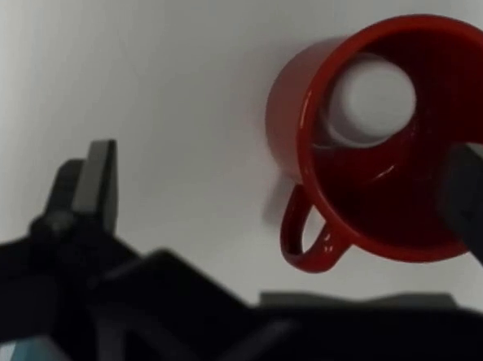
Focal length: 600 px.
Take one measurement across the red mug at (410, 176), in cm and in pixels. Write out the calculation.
Real span ≈ 8.8 cm
Endpoints: (390, 19), (421, 262)
Span in pixels = √((421 - 390)² + (262 - 19)²) = 245 px
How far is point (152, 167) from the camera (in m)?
0.298
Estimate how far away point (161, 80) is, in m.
0.295
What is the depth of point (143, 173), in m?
0.298
